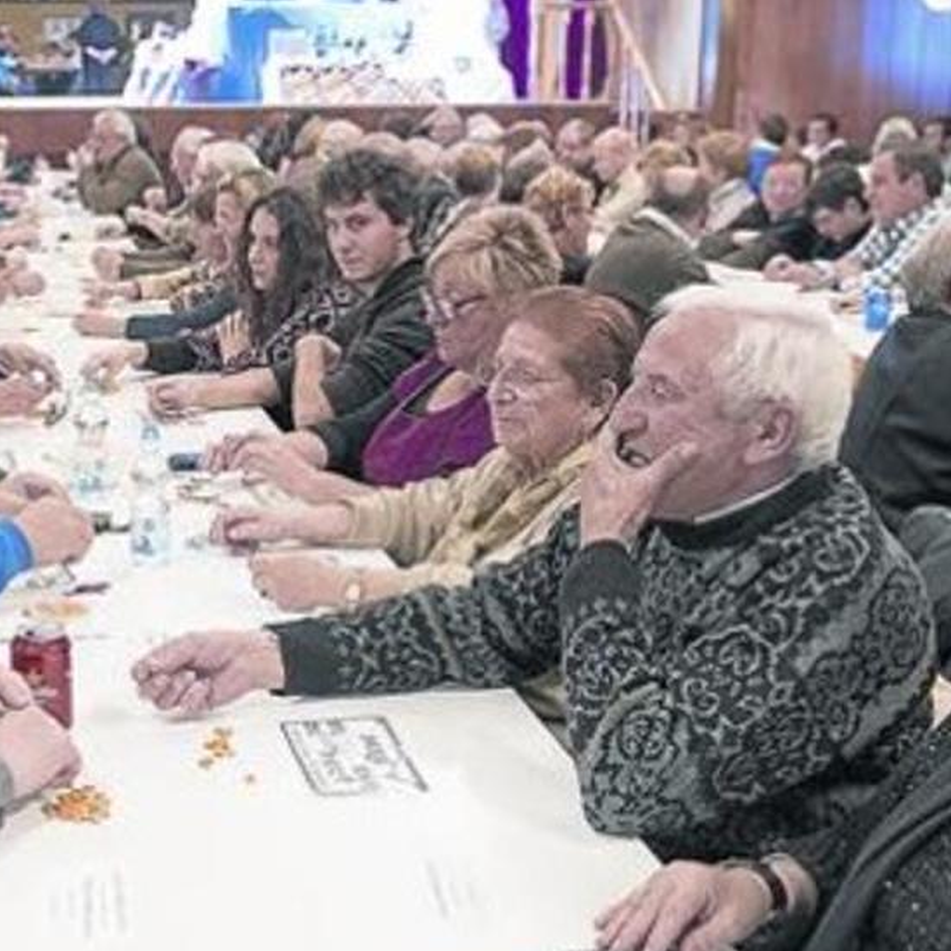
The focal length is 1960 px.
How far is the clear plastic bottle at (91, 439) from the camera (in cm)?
385.0
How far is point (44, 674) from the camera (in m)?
2.230
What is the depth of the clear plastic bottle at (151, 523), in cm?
317.8
